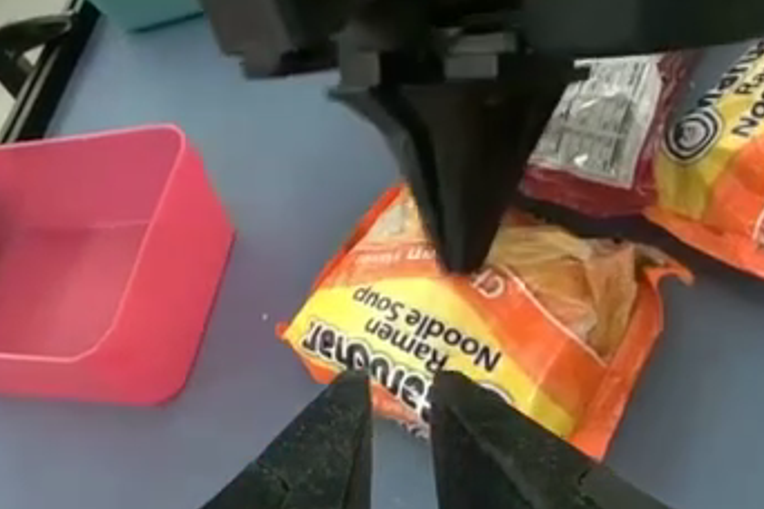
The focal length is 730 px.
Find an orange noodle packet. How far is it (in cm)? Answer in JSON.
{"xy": [494, 322], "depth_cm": 25.6}
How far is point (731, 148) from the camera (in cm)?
26.4
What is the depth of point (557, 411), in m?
0.241
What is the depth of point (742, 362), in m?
0.257
